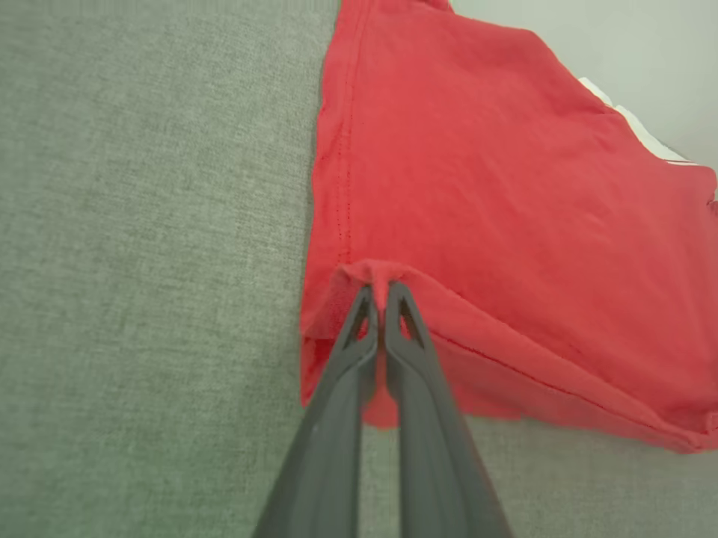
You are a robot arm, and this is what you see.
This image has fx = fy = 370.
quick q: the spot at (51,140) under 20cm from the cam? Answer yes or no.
Yes
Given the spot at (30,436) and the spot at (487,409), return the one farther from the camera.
It would be the spot at (487,409).
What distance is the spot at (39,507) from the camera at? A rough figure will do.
9cm, roughly.
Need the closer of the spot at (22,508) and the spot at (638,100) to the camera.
The spot at (22,508) is closest.
